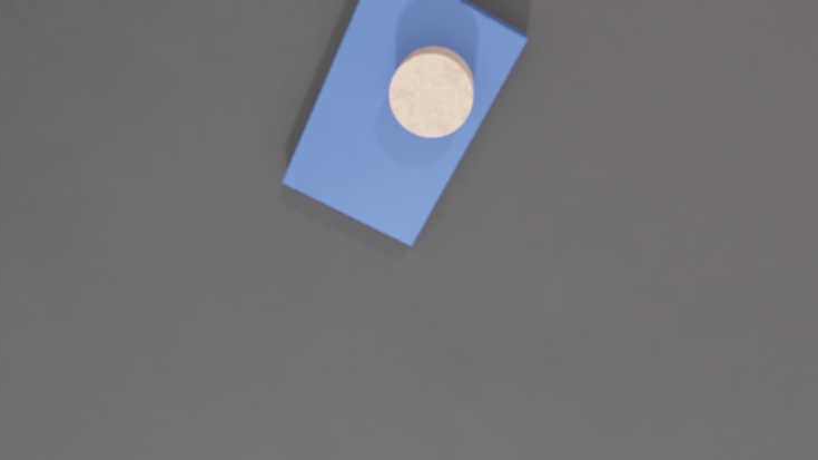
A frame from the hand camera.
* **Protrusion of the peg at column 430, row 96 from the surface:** 1.3 cm
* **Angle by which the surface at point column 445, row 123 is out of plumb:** 90°
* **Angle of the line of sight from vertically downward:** 26°
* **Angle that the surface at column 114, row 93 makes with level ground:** 0°
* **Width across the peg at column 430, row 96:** 2.9 cm
